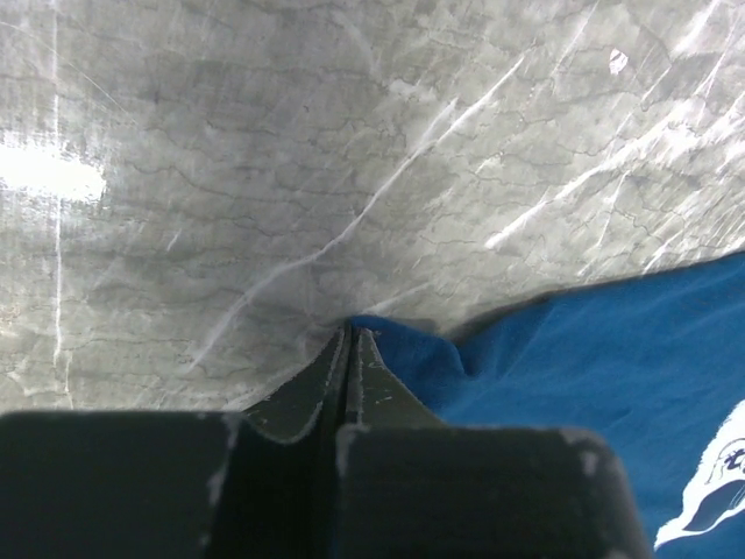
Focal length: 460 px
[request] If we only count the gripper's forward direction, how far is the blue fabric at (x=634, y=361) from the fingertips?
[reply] 2.7 centimetres
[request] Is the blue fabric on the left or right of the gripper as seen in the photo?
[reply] Right
